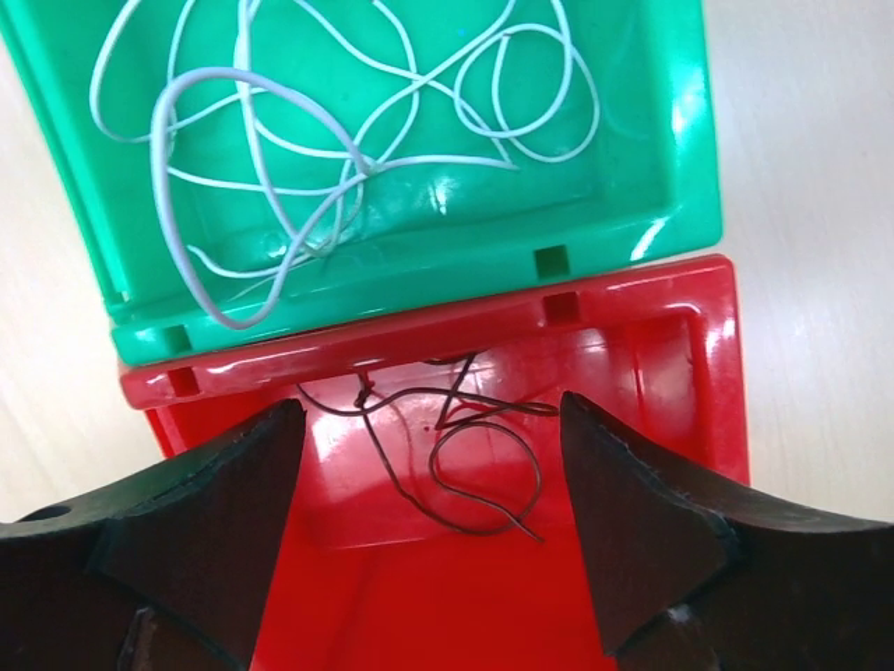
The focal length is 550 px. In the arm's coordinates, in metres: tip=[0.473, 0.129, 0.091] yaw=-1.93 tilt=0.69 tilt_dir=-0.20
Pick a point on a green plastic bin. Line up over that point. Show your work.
Green plastic bin: pixel (433, 257)
Going straight down, the gripper lands at: (456, 361)
Offset right in the image ≈ 0.005 m (measured parallel to the ground, though from here the point appears left of the landing spot)
Offset up in the image ≈ 0.041 m
Image right, in the arm's axes = (cos(yaw), sin(yaw)) = (cos(-1.93), sin(-1.93)) = (-0.352, -0.936)
Image up, in the arm's axes = (-sin(yaw), cos(yaw)) = (0.936, -0.352)
Move = offset right * image right + offset up * image up = 0.005 * (-0.352, -0.936) + 0.041 * (0.936, -0.352) = (0.037, -0.019) m
New position = tip + move = (0.473, 0.129) + (0.037, -0.019) = (0.510, 0.110) m
Distance to move = sqrt(0.037^2 + (-0.019)^2) = 0.042 m
Lined up before moving (within 0.02 m)? 0.042 >= 0.02, so no
